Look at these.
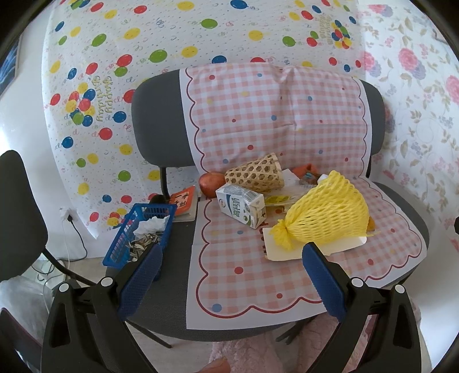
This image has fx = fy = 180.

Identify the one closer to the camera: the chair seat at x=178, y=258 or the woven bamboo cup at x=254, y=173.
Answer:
The chair seat.
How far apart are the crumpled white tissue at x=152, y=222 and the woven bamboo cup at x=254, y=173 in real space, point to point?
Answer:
25.5 centimetres.
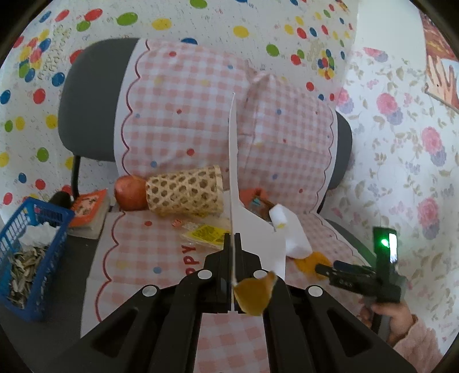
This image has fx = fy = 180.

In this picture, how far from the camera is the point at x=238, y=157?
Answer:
38.1 centimetres.
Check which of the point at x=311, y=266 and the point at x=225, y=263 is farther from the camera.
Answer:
The point at x=311, y=266.
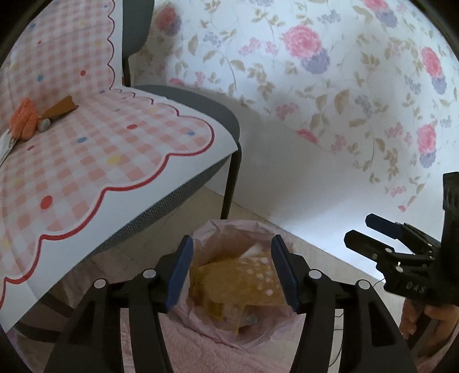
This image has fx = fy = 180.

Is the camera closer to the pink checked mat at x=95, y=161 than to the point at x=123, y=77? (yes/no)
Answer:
Yes.
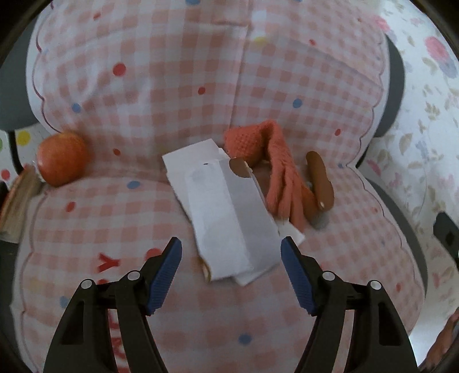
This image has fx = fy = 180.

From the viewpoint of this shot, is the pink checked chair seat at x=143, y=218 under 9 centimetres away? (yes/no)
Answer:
No.
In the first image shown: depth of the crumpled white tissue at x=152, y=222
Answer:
34.9 centimetres.
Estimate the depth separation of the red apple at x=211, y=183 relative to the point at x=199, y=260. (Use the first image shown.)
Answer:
15.0 centimetres.
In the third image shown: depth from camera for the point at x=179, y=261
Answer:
8.9 centimetres.
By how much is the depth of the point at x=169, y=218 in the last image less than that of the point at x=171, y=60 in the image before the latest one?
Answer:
33.4 centimetres.
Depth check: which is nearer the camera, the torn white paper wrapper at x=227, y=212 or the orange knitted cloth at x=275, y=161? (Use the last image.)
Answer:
The torn white paper wrapper.
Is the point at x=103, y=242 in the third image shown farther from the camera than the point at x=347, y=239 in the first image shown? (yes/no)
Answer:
No.
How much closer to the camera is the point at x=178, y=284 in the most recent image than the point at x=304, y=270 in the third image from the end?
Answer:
17.2 centimetres.
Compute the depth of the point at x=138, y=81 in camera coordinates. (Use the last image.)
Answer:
13.1 centimetres.
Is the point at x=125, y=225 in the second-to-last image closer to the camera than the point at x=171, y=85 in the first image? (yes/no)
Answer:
Yes.
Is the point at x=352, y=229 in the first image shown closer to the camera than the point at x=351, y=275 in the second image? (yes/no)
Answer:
No.
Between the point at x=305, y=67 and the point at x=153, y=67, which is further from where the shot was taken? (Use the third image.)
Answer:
The point at x=153, y=67.
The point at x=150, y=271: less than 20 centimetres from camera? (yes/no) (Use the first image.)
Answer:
Yes.
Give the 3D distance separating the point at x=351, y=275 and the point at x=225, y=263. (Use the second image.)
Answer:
22.4 centimetres.
